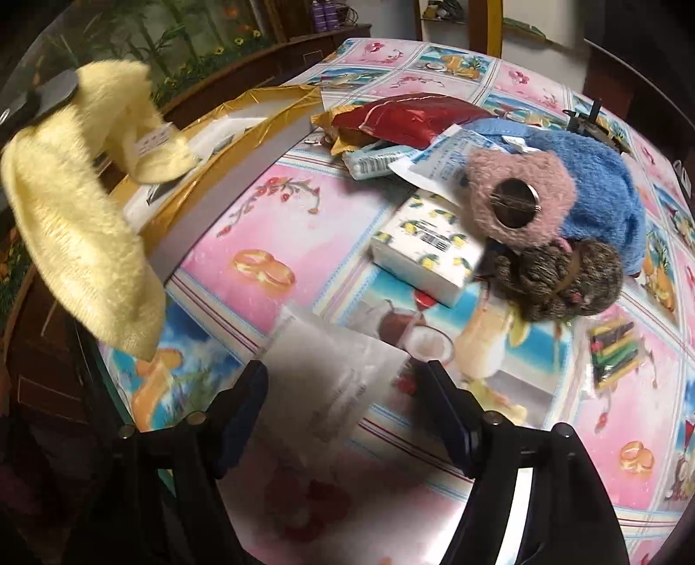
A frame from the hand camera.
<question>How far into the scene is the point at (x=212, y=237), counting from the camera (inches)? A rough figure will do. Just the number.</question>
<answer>7</answer>
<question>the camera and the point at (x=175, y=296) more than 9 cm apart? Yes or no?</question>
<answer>Yes</answer>
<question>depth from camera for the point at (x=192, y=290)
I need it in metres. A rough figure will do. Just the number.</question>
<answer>0.17</answer>
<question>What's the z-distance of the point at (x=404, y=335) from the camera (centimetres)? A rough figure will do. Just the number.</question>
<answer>13</answer>
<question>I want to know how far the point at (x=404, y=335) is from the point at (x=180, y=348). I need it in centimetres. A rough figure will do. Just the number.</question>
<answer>14</answer>
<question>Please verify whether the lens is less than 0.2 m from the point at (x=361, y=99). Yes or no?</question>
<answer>No</answer>
